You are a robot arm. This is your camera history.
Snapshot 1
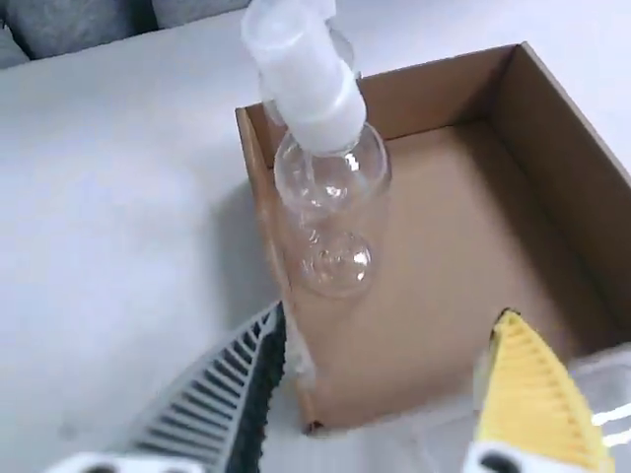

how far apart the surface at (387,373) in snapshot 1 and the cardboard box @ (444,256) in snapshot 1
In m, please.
0.068 m

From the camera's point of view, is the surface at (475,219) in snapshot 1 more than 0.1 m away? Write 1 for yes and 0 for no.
1

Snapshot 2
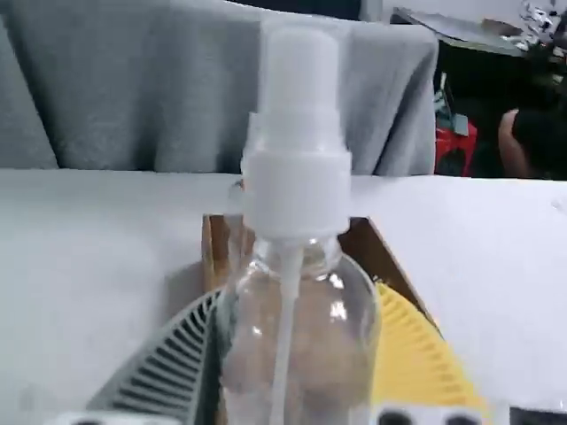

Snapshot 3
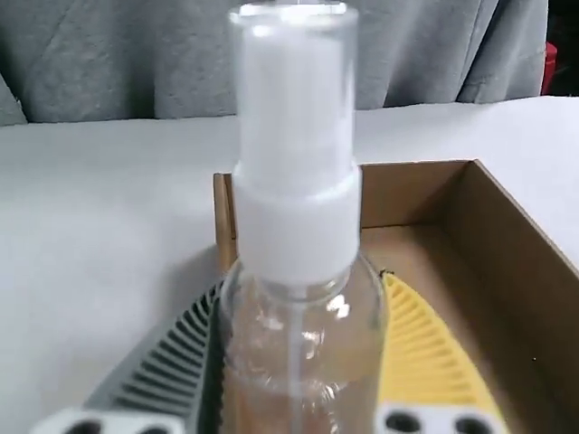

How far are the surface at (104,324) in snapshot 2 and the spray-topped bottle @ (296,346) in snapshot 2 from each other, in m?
0.305 m

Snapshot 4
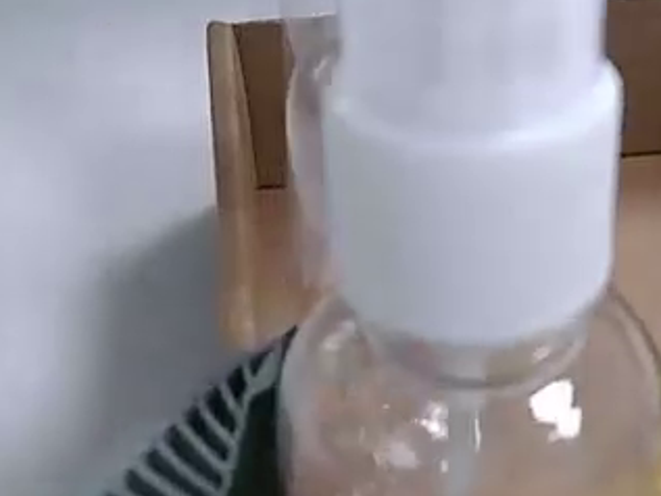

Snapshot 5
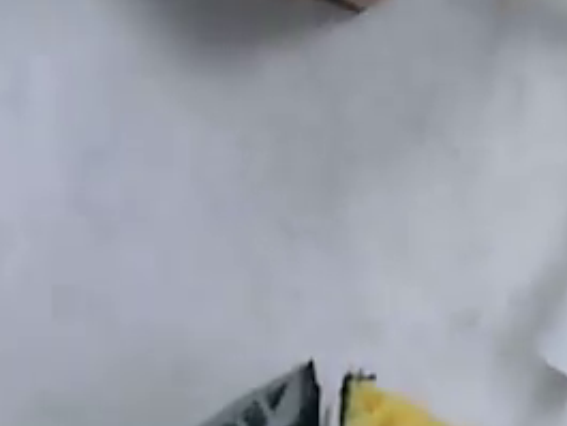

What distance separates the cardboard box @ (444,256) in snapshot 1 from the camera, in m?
0.231 m

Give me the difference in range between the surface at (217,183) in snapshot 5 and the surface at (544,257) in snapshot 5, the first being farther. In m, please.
0.031 m

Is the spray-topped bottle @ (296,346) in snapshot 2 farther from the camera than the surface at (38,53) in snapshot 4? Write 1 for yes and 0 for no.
0

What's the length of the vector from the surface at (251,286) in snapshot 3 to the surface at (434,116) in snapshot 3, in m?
0.393 m

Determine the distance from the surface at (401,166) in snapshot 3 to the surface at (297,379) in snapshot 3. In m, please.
0.205 m

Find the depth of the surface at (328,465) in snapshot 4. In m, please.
0.101 m

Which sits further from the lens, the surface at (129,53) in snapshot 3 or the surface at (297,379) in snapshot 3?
the surface at (129,53) in snapshot 3

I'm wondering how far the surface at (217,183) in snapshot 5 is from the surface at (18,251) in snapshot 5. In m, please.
0.055 m

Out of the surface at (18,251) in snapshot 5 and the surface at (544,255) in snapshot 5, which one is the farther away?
the surface at (18,251) in snapshot 5

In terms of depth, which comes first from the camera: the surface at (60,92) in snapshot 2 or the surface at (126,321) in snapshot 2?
the surface at (126,321) in snapshot 2

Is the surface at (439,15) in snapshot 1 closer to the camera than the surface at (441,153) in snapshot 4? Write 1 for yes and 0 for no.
0

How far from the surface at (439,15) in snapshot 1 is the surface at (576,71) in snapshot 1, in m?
0.101 m

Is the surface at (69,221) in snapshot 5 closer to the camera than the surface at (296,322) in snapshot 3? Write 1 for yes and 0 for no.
0

